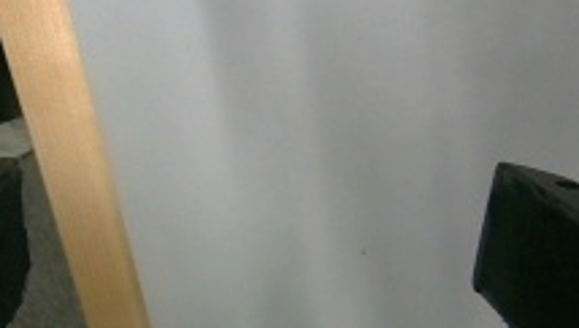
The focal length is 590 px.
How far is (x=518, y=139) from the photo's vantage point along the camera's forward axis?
0.193 metres

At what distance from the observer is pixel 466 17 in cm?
18.1

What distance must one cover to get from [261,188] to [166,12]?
6.4 centimetres

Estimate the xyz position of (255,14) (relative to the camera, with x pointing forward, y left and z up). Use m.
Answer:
(0.179, 0.011, 0.045)

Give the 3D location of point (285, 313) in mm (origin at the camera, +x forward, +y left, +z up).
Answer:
(210, 2, -53)

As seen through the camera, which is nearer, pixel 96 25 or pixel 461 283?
pixel 96 25

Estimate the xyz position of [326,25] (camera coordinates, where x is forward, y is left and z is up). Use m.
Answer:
(0.180, -0.010, 0.041)

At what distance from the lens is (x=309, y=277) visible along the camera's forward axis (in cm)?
20.6

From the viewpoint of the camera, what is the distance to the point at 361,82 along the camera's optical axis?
18.6 cm

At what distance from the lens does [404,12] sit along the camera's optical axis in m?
0.180

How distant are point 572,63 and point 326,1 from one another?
7.4 cm

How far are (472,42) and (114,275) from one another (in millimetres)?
140

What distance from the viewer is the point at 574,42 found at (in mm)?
184

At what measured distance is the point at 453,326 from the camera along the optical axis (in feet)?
0.698

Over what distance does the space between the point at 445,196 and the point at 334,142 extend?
4.0 cm

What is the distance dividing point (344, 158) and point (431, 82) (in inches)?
1.35

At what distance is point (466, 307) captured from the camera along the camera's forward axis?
21.1cm

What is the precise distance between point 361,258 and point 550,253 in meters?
0.118

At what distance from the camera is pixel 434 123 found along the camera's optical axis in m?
0.190

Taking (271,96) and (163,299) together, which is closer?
(271,96)

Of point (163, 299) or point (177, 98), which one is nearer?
point (177, 98)
